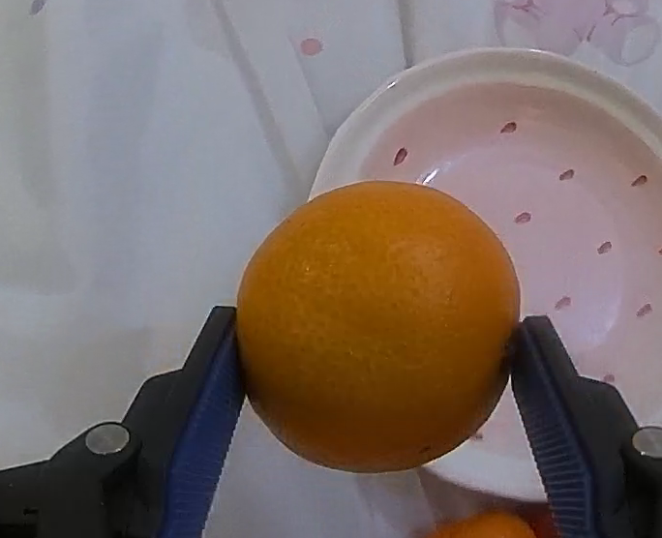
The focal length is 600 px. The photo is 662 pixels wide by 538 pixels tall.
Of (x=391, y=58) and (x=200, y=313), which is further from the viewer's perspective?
(x=391, y=58)

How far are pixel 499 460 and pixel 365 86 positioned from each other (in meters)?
0.17

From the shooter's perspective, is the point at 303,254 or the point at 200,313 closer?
the point at 303,254

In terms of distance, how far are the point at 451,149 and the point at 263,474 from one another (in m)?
0.16

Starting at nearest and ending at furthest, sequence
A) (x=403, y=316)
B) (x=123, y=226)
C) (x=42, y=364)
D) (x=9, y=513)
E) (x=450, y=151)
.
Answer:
(x=9, y=513)
(x=403, y=316)
(x=42, y=364)
(x=123, y=226)
(x=450, y=151)

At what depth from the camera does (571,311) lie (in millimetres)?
252

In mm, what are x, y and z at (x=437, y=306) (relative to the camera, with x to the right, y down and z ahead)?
(18, 6, 100)

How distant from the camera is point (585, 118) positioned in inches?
10.39

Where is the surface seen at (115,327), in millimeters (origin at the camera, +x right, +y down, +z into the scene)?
(-81, 24, 216)

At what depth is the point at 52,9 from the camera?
23.4 centimetres

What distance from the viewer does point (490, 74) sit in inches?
10.20

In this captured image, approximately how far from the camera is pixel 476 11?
28.6 centimetres

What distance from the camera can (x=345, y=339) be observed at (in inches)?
3.87

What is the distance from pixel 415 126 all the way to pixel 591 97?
0.298 ft

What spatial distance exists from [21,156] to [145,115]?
58 millimetres

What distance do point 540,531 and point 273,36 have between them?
248mm

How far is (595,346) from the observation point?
0.25 m

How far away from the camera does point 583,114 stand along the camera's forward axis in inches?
10.37

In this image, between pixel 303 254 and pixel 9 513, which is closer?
pixel 9 513

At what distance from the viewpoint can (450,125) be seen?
0.863 ft

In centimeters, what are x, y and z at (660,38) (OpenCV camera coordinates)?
(18.9, -12.8, 28.5)

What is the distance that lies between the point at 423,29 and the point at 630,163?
124 mm

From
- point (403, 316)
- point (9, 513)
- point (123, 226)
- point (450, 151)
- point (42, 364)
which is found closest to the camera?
point (9, 513)
